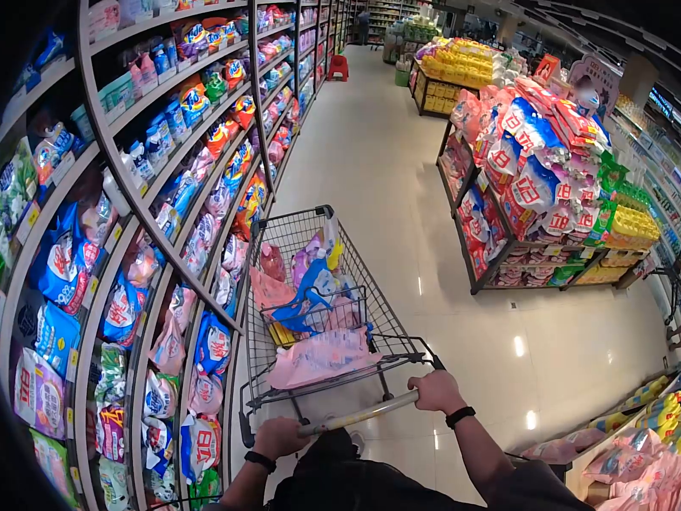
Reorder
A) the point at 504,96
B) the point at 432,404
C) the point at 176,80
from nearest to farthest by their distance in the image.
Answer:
the point at 432,404
the point at 176,80
the point at 504,96

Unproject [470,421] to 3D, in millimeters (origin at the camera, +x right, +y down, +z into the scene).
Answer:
(252, 349, 411)

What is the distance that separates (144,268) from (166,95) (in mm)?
690

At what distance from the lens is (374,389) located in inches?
52.92

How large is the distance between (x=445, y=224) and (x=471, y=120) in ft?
3.054

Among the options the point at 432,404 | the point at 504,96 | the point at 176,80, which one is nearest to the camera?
the point at 432,404

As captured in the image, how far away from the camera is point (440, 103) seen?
3.337 m

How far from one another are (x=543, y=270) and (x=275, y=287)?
70.93 inches

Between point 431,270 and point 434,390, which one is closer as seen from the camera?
point 434,390

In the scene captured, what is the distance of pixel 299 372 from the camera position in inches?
25.41

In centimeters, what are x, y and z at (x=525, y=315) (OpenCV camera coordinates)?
(147.0, 49.8, 168.9)

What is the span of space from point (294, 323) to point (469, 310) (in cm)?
147.7

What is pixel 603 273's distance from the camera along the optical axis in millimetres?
1540

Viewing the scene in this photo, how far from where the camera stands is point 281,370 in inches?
27.26

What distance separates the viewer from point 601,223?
108.0cm

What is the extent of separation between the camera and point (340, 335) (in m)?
0.807

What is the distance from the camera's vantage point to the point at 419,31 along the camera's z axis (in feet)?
16.111

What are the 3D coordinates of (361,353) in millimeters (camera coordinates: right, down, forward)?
(57, 300, 759)

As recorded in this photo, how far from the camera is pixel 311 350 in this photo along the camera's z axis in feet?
2.328

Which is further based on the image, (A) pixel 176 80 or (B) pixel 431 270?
(B) pixel 431 270

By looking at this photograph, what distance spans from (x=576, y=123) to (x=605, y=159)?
36.2 cm

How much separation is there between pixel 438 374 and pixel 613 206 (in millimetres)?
1792
